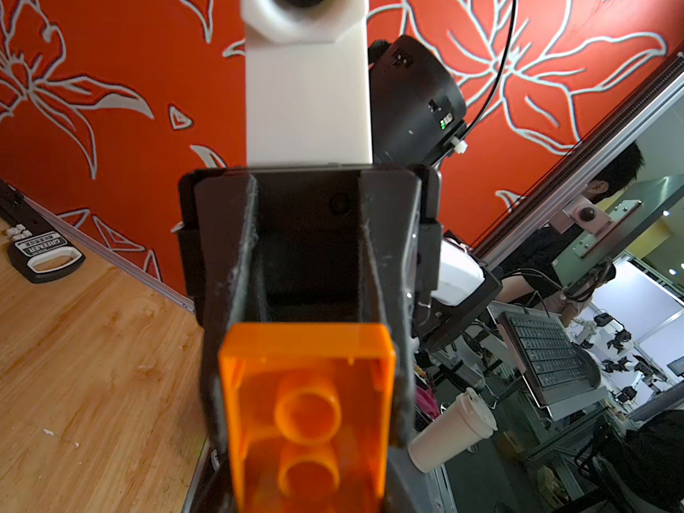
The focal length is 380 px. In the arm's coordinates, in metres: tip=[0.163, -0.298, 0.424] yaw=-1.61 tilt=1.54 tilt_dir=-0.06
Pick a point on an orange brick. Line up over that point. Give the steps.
Orange brick: pixel (307, 452)
Spot straight below the gripper: below the image
Gap right in the image ≈ -0.013 m
Gap up in the image ≈ -0.010 m, after correcting for the viewing angle (in raw pixels, the point is above the landing spot)
Image right, in the arm's axes = (cos(yaw), sin(yaw)) = (cos(-1.61), sin(-1.61)) = (-0.039, -0.999)
Image up, in the arm's axes = (-sin(yaw), cos(yaw)) = (0.999, -0.039)
Move = gap right · image right + gap up · image up = -0.013 · (-0.039, -0.999) + (-0.010) · (0.999, -0.039) = (-0.009, 0.013) m
New position = tip + move = (0.163, -0.298) + (-0.009, 0.013) = (0.154, -0.285) m
Distance to move = √((-0.009)² + 0.013²) = 0.016 m
Already lined up (within 0.02 m)? 0.016 < 0.02, so yes
